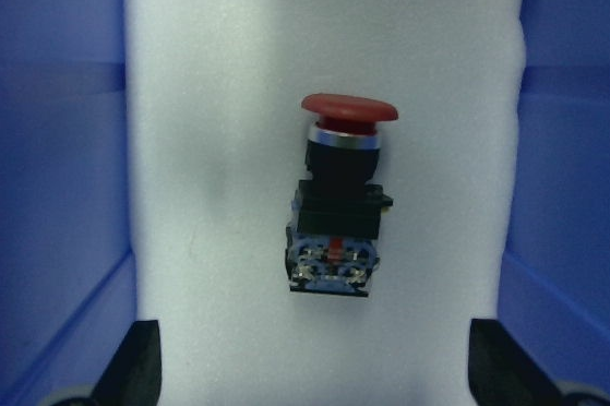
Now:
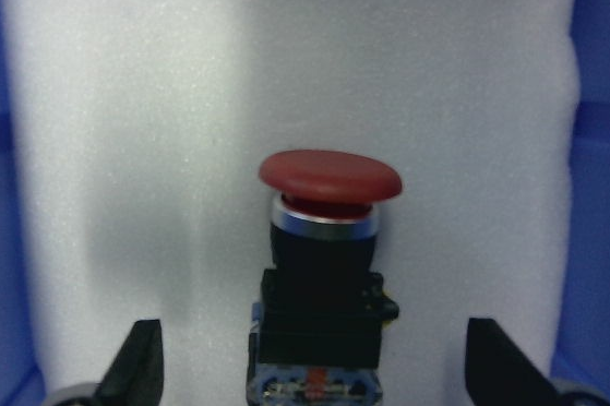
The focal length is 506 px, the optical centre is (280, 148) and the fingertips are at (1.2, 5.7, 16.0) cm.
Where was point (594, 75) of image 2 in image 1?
[536, 47]
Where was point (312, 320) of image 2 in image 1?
[334, 204]
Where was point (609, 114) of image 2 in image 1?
[547, 74]
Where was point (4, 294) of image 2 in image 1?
[113, 193]
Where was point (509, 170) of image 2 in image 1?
[474, 115]
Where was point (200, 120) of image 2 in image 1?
[258, 72]
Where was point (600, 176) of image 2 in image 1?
[537, 118]
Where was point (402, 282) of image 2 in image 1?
[395, 194]
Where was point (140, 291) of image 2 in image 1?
[208, 195]
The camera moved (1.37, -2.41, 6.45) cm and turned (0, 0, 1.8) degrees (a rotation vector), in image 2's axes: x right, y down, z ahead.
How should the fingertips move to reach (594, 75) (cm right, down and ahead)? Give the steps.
In image 1: (536, 47)
Lens distortion: small
With the camera's turn undone = (536, 47) rotated by (0, 0, -1.8) degrees = (533, 39)
Parallax in x = 533 - 594 = -61 px
Pixels from centre = 533 - 280 = 253 px
Depth = (focal length · move right - pixels from centre · move ahead) / parallax = (506 · 1.37 - 253 · 6.45) / (-61) = (693.22 - 1631.85) / (-61) = -938.63 / (-61) = 15.4 cm
Right of the camera = (x - centre x) · depth / focal length = (594 - 280) · 15.4 / 506 = 9.6 cm
Down from the camera = (y - centre y) · depth / focal length = (75 - 148) · 15.4 / 506 = -2.2 cm
Offset = (right, down, depth) - fingertips = (9.6, -2.2, 15.4) - (1.2, 5.7, 16.0) = (8.4, -7.9, -0.6) cm
Would closing now pinch that exact spot? no
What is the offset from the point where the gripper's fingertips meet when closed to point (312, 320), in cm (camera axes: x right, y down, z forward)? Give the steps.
In image 1: (334, 204)
Lens distortion: small
With the camera's turn undone = (334, 204) rotated by (0, 0, -1.8) degrees = (336, 202)
Parallax in y = 202 - 320 = -118 px
Pixels from centre = 202 - 148 = 54 px
Depth = (focal length · move down - pixels from centre · move ahead) / parallax = (506 · (-2.41) - 54 · 6.45) / (-118) = (-1219.46 - 348.3) / (-118) = -1567.76 / (-118) = 13.3 cm
Right of the camera = (x - centre x) · depth / focal length = (312 - 280) · 13.3 / 506 = 0.8 cm
Down from the camera = (y - centre y) · depth / focal length = (320 - 148) · 13.3 / 506 = 4.5 cm
Offset = (right, down, depth) - fingertips = (0.8, 4.5, 13.3) - (1.2, 5.7, 16.0) = (-0.4, -1.2, -2.7) cm
Would closing now pinch that exact spot? maybe
